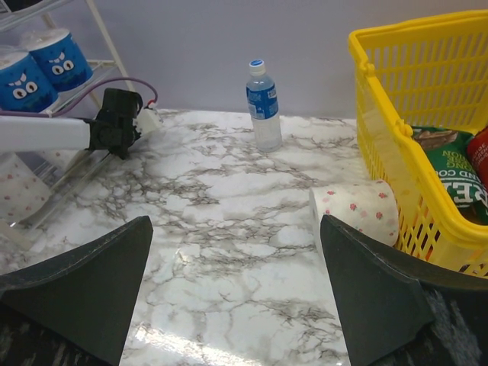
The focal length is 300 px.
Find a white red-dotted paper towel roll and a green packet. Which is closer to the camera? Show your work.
White red-dotted paper towel roll: pixel (24, 194), depth: about 62.4 cm
Green packet: pixel (443, 145), depth: about 52.5 cm
Comparison: 52.5 < 62.4
Closer to the camera: green packet
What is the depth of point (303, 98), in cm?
76.5
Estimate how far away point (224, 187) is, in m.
0.661
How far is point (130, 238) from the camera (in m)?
0.123
